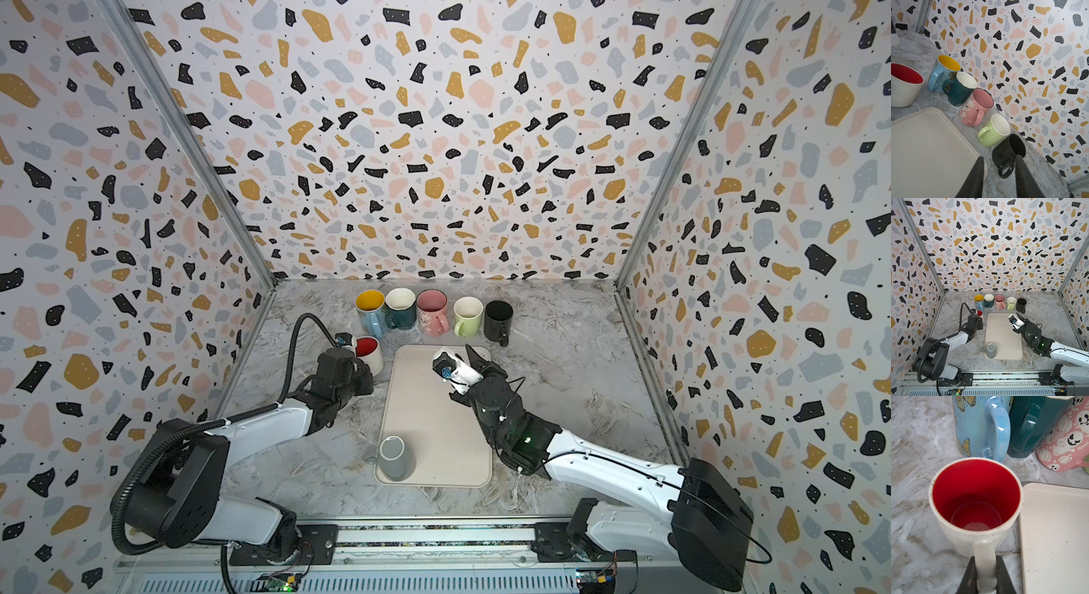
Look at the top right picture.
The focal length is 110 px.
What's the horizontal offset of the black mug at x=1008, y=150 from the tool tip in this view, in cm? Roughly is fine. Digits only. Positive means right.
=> +3
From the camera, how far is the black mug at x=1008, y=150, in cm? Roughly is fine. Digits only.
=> 35
